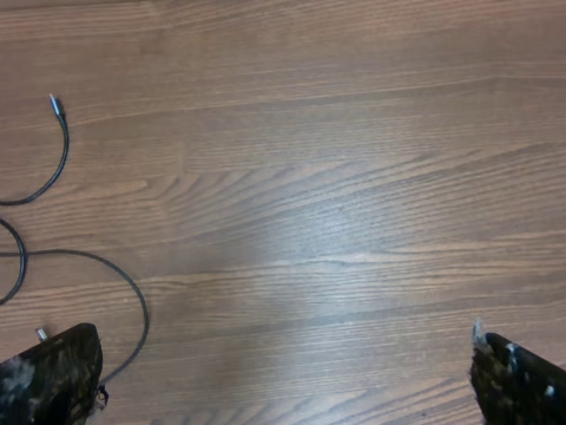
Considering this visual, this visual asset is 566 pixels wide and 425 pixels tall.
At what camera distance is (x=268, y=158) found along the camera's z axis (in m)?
0.498

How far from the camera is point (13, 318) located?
45.5 cm

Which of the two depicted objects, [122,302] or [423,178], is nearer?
[122,302]

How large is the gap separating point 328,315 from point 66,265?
32.3cm

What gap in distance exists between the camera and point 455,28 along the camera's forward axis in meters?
0.539

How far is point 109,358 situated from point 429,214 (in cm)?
43.1

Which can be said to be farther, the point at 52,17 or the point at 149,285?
the point at 52,17

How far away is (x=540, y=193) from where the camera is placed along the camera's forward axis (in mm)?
502

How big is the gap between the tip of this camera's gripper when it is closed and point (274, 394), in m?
0.399

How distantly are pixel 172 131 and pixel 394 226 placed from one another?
0.311 m

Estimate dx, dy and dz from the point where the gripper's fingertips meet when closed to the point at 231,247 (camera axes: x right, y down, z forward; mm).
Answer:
(-65, 9, 382)

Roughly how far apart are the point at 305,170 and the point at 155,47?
10.36 inches

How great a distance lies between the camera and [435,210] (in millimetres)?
494

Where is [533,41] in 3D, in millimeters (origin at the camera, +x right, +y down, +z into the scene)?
(363, -246, 540)

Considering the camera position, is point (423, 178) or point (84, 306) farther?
point (423, 178)

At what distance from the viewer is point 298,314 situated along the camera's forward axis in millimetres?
467

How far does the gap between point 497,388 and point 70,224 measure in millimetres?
500

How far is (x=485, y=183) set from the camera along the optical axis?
0.502 m

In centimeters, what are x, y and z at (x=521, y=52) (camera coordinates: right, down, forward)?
(34.3, -22.9, 53.7)

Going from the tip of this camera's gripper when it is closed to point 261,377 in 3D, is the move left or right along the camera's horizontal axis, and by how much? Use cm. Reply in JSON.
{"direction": "left", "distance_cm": 2.7}

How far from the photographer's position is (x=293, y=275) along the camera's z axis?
1.555 feet

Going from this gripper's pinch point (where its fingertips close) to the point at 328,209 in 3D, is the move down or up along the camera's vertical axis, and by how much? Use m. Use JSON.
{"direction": "up", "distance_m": 0.038}

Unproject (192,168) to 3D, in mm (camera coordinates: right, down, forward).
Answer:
(-115, -56, 492)

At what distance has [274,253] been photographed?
478 mm

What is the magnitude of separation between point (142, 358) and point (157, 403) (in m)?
0.054
